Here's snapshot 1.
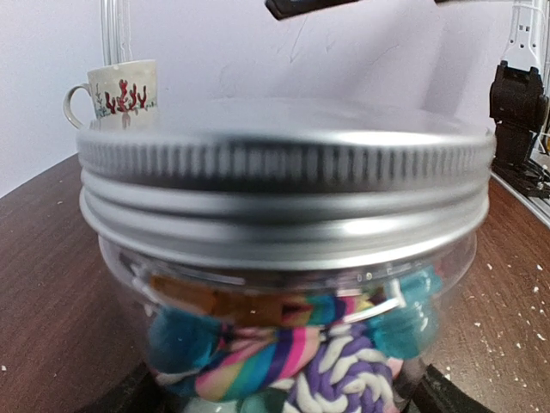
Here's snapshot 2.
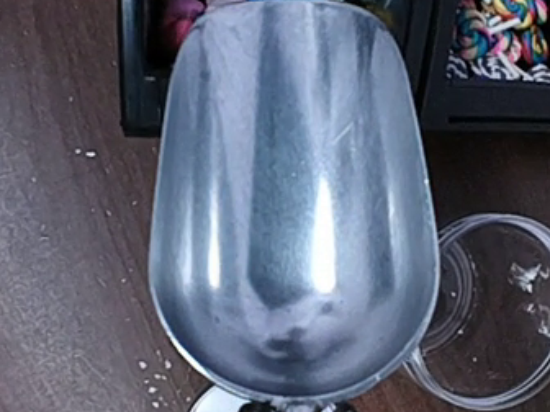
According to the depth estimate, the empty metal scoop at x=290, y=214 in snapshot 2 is 10cm from the camera.
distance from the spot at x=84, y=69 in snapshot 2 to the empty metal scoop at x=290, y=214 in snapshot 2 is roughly 22cm
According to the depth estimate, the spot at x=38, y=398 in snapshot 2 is 28cm from the camera.
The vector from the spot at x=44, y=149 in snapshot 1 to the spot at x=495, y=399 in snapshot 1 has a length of 65cm.
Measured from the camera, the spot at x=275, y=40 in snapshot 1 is 50cm away.
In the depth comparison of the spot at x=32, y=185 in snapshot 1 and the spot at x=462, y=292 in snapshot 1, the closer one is the spot at x=462, y=292 in snapshot 1.
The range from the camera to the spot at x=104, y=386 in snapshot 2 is 28cm.
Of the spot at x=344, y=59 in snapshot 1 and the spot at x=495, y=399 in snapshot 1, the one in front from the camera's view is the spot at x=495, y=399 in snapshot 1.
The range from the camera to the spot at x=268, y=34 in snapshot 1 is 50cm.
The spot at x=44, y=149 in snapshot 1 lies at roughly 40cm from the camera.
